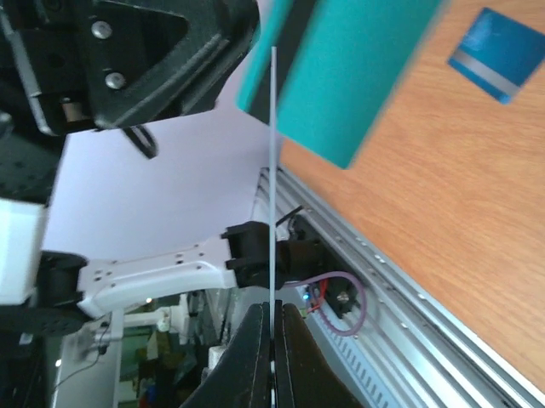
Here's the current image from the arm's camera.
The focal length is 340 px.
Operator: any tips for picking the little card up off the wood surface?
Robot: Slide it to the table edge, then pinch it.
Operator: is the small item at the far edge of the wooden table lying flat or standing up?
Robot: It's lying flat on the table.
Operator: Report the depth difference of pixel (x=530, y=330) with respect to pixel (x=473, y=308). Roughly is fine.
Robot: About -43 millimetres
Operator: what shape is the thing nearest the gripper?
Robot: It's a flat rectangle, partly cut off by the top of the frame.
